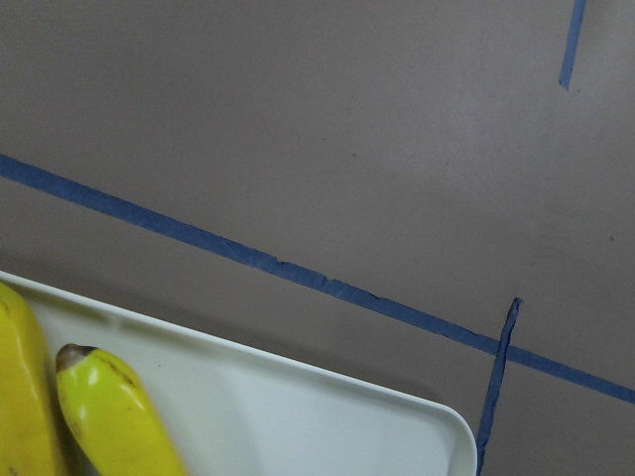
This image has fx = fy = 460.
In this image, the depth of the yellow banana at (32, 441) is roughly 0.18 metres.
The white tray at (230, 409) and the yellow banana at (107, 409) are 0.07 metres apart.
